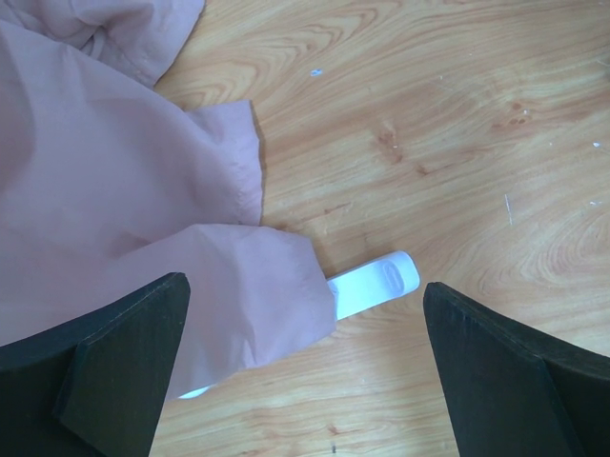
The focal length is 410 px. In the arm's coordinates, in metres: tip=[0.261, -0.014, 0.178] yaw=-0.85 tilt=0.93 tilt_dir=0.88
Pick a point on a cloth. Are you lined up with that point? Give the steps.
Cloth: at (77, 189)
Where the gripper would land if it went straight down: (351, 266)
Gap right in the picture: about -0.188 m
Gap up in the picture: about 0.052 m
Picture right, in the arm's axes = (cos(yaw), sin(yaw)) = (cos(-0.85), sin(-0.85)) = (0.660, -0.751)
Picture up, in the arm's axes = (-sin(yaw), cos(yaw)) = (0.751, 0.660)
Move = gap right * picture right + gap up * picture up = -0.188 * (0.660, -0.751) + 0.052 * (0.751, 0.660) = (-0.085, 0.176) m
Target = tip + move = (0.261, -0.014) + (-0.085, 0.176) = (0.176, 0.162) m
Length of the move = sqrt((-0.085)^2 + 0.176^2) = 0.195 m
Lined up (within 0.02 m)? 0.195 >= 0.02, so no
